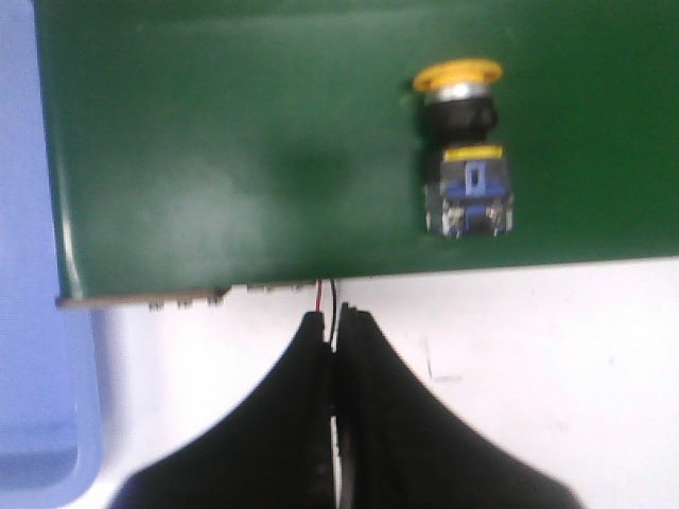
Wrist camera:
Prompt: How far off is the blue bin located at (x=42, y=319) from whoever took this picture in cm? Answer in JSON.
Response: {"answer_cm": 31.1}

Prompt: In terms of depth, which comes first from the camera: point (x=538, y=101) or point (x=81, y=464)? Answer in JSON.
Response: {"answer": "point (x=538, y=101)"}

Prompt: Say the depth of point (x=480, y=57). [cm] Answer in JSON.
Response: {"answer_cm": 24.7}

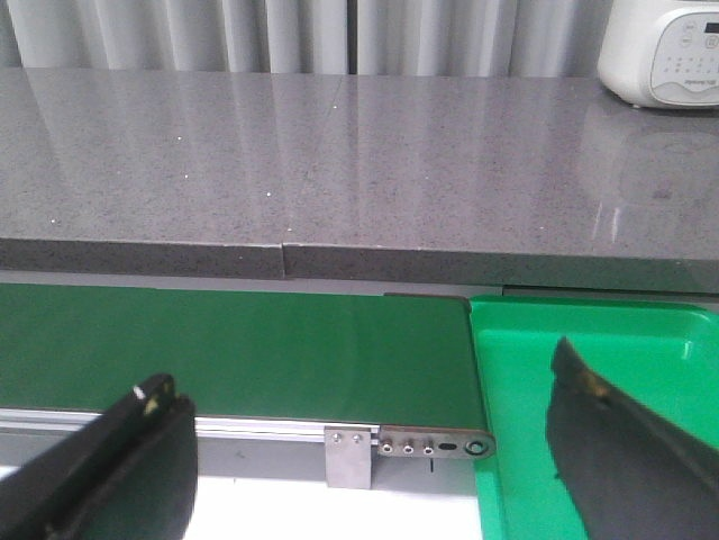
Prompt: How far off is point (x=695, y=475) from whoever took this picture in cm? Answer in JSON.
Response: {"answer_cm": 7.3}

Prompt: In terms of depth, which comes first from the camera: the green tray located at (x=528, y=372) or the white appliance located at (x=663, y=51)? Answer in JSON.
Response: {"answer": "green tray"}

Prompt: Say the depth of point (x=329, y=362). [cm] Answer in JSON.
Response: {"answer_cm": 44.6}

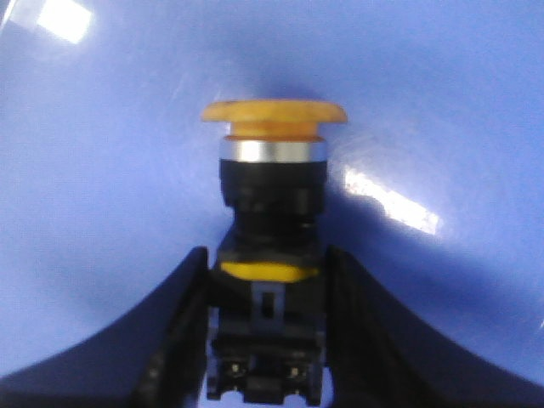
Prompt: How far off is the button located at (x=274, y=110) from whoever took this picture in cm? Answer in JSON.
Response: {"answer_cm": 9.8}

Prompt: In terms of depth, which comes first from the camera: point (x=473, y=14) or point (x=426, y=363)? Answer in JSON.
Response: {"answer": "point (x=426, y=363)"}

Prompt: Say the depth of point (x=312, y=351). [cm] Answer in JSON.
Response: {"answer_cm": 10.7}

